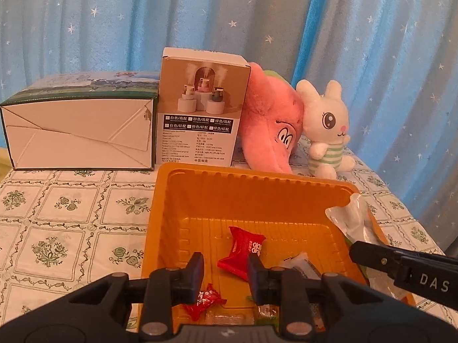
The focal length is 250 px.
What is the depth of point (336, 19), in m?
0.435
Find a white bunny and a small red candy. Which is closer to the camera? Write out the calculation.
White bunny: pixel (326, 118), depth ~ 38.8 cm
Small red candy: pixel (247, 243), depth ~ 26.7 cm
Depths: 26.7 < 38.8
Closer to the camera: small red candy
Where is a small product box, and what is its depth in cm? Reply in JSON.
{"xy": [203, 85], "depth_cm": 33.8}
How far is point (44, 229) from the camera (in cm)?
25.3
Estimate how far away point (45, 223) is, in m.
0.261
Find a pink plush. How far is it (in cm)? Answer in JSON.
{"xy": [271, 121], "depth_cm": 41.0}
